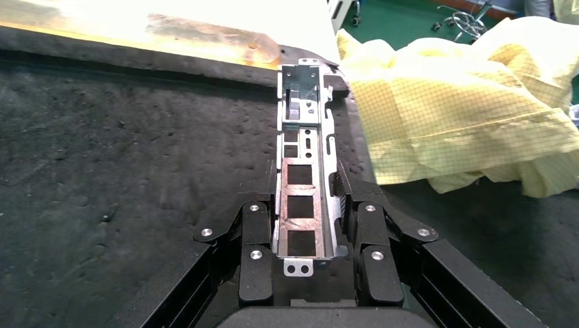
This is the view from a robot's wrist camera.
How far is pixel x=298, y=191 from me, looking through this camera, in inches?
It's 5.8 inches away.
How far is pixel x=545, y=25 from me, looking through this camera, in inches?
It's 15.3 inches away.
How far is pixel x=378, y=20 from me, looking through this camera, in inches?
It's 83.8 inches away.
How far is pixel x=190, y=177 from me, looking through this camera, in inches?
It's 7.6 inches away.
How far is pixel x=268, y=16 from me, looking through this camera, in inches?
It's 13.3 inches away.
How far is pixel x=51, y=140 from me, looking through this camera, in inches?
It's 7.0 inches away.
